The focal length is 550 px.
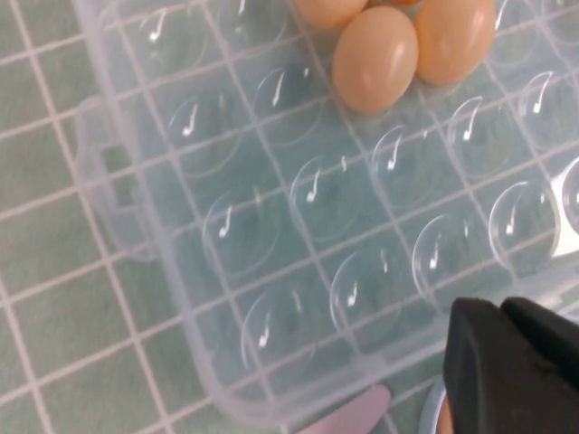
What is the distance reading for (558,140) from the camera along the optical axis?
320 mm

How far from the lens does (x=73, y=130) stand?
29.2 cm

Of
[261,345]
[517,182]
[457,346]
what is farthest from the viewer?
[517,182]

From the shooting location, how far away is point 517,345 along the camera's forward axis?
3.64 inches

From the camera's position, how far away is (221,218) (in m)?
0.285

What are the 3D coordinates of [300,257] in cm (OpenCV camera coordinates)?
(0.5, 1.8, 28.3)

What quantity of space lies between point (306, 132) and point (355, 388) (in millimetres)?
137

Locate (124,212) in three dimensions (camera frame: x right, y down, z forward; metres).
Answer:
(-0.085, -0.005, 0.282)

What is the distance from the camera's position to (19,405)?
0.824ft

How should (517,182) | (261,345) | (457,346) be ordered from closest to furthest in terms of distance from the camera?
(457,346) < (261,345) < (517,182)

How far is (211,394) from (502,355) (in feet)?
0.641

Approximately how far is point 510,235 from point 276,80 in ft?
0.507

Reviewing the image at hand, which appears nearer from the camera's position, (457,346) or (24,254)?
(457,346)

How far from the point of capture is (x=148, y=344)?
264 mm

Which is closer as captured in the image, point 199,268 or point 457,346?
point 457,346

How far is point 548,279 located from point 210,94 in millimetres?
208

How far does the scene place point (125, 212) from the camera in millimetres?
282

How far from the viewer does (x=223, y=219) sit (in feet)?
0.935

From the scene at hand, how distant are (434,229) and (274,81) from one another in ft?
0.397

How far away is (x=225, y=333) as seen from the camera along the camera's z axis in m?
0.268

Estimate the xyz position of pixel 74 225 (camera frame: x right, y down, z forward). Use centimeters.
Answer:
(-10.8, 0.2, 27.7)

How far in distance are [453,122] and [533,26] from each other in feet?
0.289
